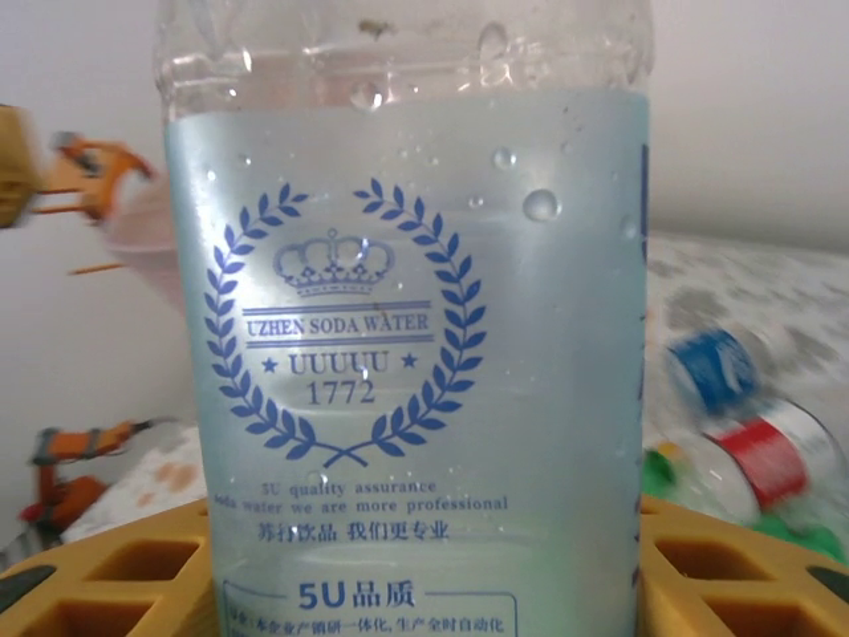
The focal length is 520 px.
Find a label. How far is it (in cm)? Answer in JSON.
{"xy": [414, 278], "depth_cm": 5.4}
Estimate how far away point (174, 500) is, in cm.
63.1
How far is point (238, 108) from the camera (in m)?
0.055
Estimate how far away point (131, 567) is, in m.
0.065
